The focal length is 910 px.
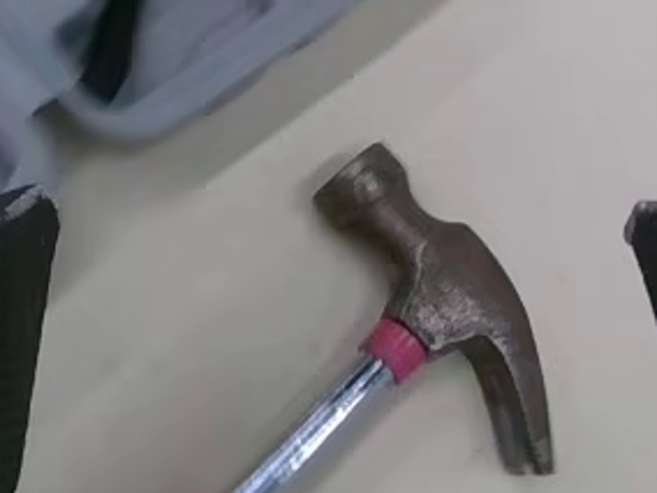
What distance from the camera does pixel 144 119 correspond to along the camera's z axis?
17.6 cm

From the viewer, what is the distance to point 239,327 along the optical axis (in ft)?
0.608

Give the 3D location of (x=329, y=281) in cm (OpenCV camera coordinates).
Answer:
(0.0, 0.7, 19.2)

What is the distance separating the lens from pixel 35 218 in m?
0.095

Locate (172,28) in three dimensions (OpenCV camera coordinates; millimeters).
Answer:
(-34, -47, 191)

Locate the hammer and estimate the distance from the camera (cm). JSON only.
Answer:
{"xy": [338, 436], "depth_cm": 18.5}

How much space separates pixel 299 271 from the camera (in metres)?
0.191

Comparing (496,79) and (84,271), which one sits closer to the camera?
(84,271)

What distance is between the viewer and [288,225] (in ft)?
0.630

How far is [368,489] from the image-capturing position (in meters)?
0.184

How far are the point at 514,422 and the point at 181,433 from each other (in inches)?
2.65

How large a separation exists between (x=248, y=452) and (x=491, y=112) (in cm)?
9.3

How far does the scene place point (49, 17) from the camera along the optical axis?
0.592 feet

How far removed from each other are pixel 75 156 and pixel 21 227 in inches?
3.92

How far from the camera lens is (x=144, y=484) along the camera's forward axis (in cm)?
17.5

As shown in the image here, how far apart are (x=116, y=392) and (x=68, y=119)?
5.7 centimetres
